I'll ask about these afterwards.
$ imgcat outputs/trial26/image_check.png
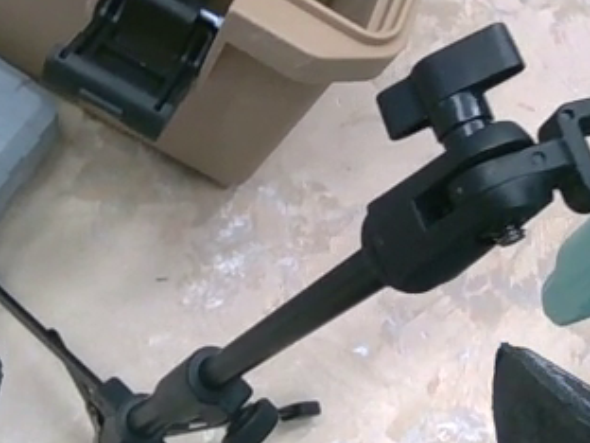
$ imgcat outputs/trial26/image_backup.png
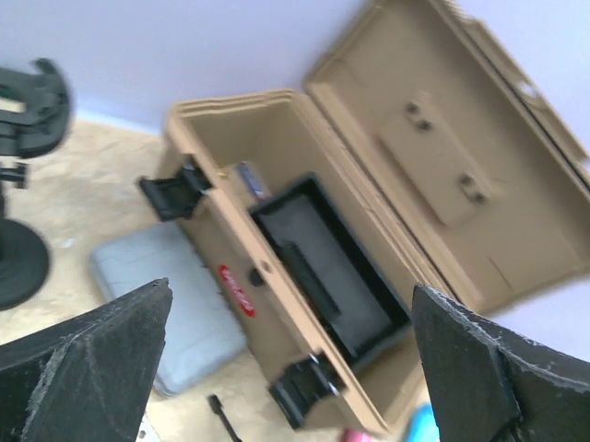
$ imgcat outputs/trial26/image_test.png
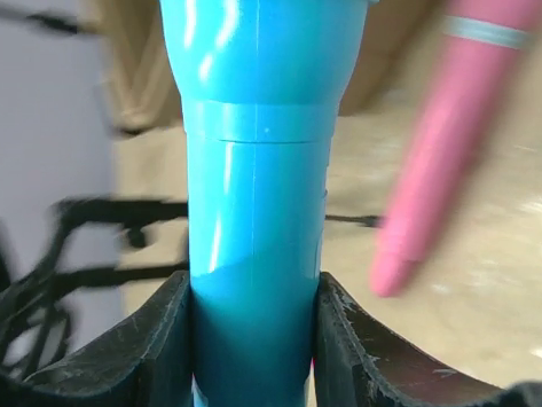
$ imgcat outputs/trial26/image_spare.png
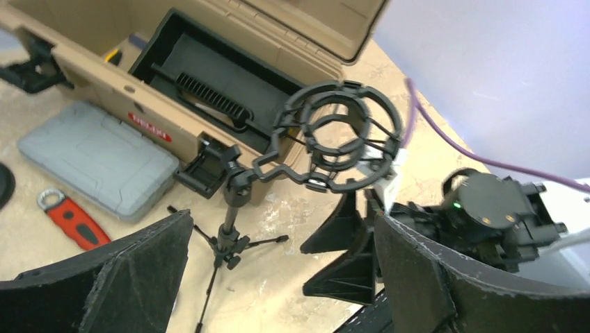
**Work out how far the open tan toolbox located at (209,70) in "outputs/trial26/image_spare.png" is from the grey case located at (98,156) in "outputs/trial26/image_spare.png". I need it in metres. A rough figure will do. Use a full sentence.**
The actual distance between the open tan toolbox located at (209,70) in "outputs/trial26/image_spare.png" and the grey case located at (98,156) in "outputs/trial26/image_spare.png" is close to 0.24 m.

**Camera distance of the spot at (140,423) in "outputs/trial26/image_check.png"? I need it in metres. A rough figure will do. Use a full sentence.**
Measured from the camera, the spot at (140,423) in "outputs/trial26/image_check.png" is 0.32 m away.

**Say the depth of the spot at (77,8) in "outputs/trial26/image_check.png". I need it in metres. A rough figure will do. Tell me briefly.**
The spot at (77,8) in "outputs/trial26/image_check.png" sits 0.39 m from the camera.

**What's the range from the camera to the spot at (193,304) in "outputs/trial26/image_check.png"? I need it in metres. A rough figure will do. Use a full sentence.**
The camera is separated from the spot at (193,304) in "outputs/trial26/image_check.png" by 0.45 m.

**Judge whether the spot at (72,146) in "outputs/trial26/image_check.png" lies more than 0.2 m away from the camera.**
yes

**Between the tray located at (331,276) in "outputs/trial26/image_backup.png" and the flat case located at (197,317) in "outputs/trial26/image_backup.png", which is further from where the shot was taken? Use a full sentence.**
Seen from the camera, of the flat case located at (197,317) in "outputs/trial26/image_backup.png" and the tray located at (331,276) in "outputs/trial26/image_backup.png" the further one is the tray.

